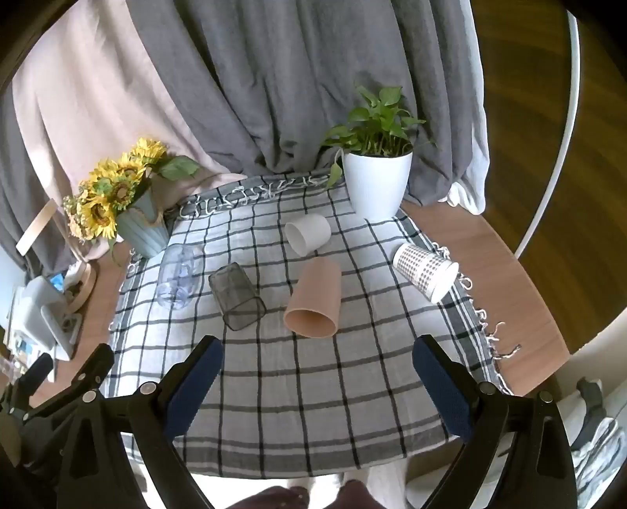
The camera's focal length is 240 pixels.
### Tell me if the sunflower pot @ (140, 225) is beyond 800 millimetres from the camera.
No

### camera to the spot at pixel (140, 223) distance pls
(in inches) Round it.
The spot at pixel (140, 223) sits about 17 inches away.

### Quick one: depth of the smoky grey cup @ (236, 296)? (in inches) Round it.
Approximately 13 inches.

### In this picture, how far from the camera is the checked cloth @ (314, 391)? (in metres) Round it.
The checked cloth @ (314, 391) sits about 0.29 metres away.

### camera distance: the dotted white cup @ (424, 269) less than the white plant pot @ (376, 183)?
Yes

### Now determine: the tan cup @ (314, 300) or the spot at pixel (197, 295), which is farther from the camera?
My answer is the spot at pixel (197, 295).

